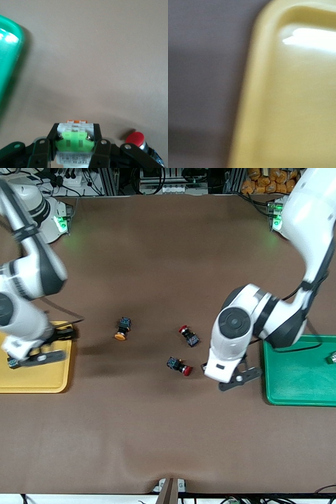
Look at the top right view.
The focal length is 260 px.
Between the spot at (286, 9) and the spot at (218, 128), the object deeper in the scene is the spot at (218, 128).
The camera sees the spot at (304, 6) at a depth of 240 mm.
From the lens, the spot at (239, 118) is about 274 mm away.
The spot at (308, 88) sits 277 mm from the camera.
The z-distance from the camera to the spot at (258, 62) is 242 mm.
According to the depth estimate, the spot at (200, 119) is 270 mm from the camera.
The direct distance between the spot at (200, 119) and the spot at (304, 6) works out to 145 mm.
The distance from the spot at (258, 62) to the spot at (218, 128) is 83 mm.
